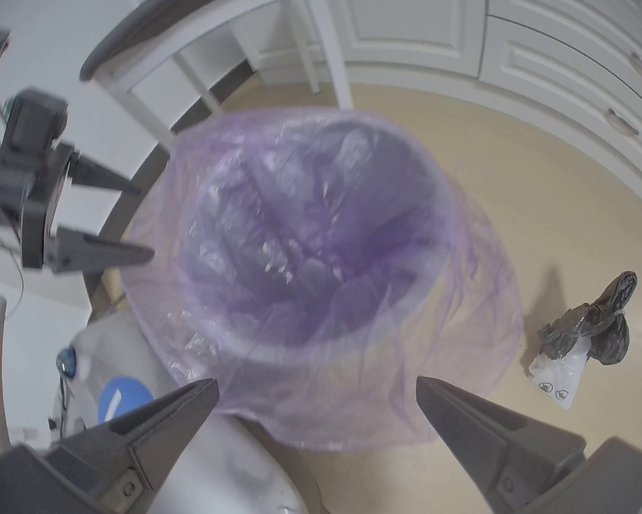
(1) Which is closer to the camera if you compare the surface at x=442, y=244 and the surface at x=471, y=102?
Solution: The surface at x=442, y=244
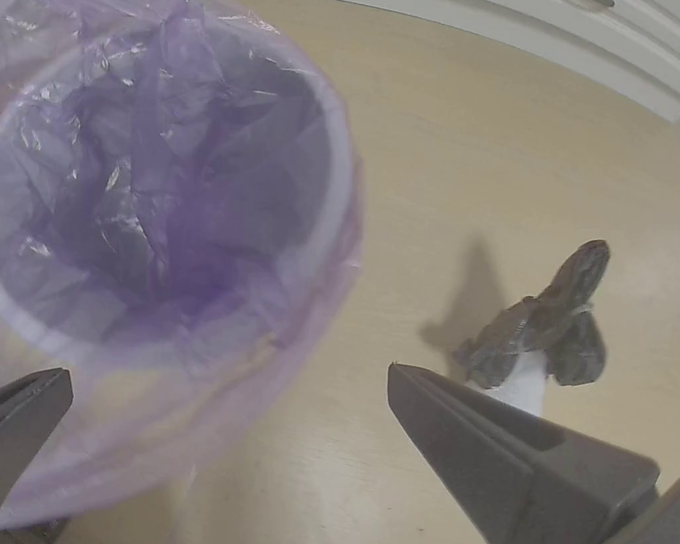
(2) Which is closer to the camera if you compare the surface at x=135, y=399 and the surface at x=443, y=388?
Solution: The surface at x=443, y=388
